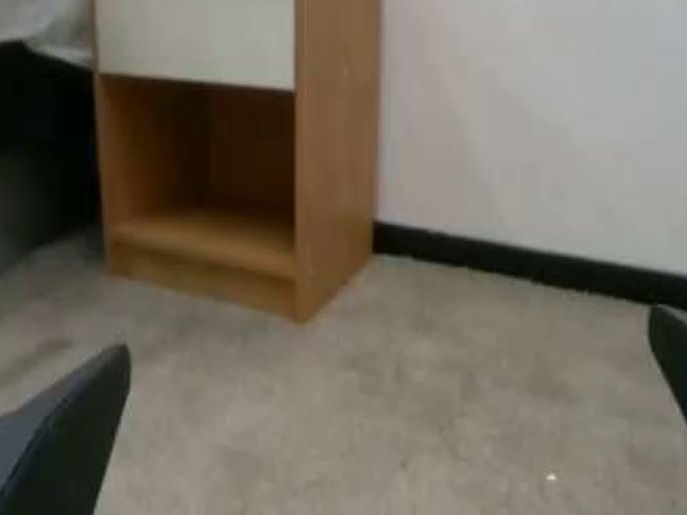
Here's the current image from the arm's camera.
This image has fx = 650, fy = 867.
Say the depth of the spot at [155, 422]. Round it.

Around 0.79m.

For this image, determine the depth of the spot at [560, 490]. Round it.

Close to 0.71m.

Depth check: is the spot at [287, 57] in front of the spot at [33, 90] from the camera's point of view? True or false?

true

How far into the scene is the spot at [514, 270], counting from the camera? Round it.

I'd say 1.21m.

Let me know the depth of the spot at [188, 252]. Round it.

About 1.10m from the camera.

Is the separation between the spot at [666, 197] and the camera under 0.5m? True or false?

false

Report the point-to-point distance between the spot at [560, 490] and the spot at [188, 252]. Round it.

They're about 0.66m apart.

